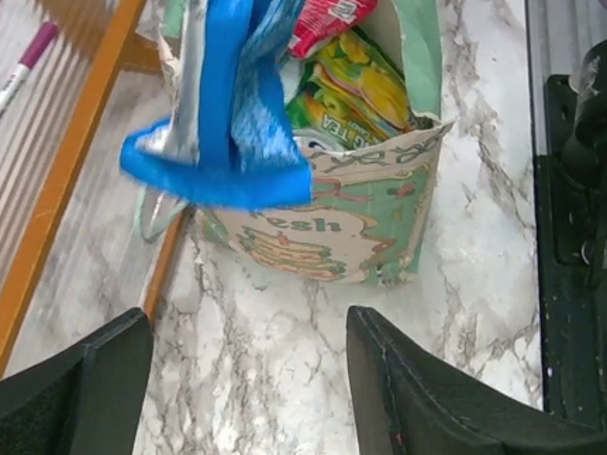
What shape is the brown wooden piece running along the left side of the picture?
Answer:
It is a long, straight, narrow strip.
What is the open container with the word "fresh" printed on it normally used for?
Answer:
It is normally used for carrying groceries or other items.
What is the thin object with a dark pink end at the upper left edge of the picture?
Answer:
It looks like a pen or marker.
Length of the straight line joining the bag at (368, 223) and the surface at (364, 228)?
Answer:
It's about 8 mm.
